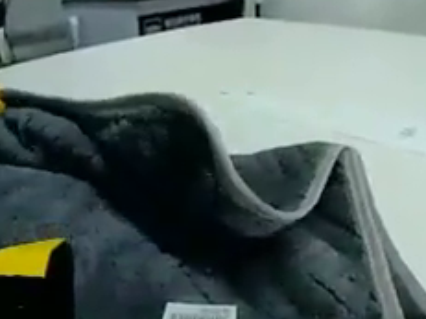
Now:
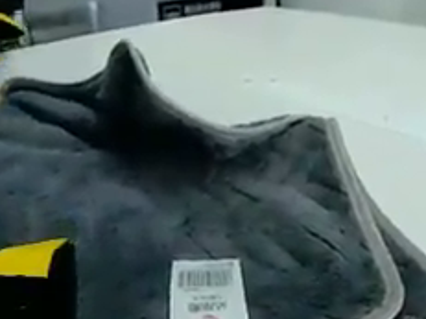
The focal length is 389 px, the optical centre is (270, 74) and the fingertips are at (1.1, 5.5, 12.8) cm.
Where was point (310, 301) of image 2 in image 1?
out of view
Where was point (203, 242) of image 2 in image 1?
[201, 284]
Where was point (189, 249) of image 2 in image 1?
[185, 291]
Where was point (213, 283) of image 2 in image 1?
out of view
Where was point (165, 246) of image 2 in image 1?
[161, 285]
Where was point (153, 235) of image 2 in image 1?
[151, 272]
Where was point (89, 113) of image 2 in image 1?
[89, 139]
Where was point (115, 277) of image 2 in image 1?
[107, 315]
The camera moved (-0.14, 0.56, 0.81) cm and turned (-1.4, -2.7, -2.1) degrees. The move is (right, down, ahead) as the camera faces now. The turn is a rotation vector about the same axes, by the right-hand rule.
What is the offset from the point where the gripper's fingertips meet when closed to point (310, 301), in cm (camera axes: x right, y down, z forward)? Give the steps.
Same point in image 1: out of view, so can't triangulate
Estimated depth ≈ 13.7 cm
Right of the camera ≈ 1.6 cm
Down from the camera ≈ 9.2 cm
Offset = (right, down, depth) − fingertips = (1.6, 9.2, 13.7) − (1.1, 5.5, 12.8) = (0.5, 3.7, 0.9) cm
Between the fingers? no
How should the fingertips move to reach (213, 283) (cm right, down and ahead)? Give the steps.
Same point in image 1: out of view, so can't triangulate
Estimated depth ≈ 14.7 cm
Right of the camera ≈ -2.4 cm
Down from the camera ≈ 8.9 cm
Offset = (right, down, depth) − fingertips = (-2.4, 8.9, 14.7) − (1.1, 5.5, 12.8) = (-3.5, 3.4, 1.9) cm
Between the fingers? no
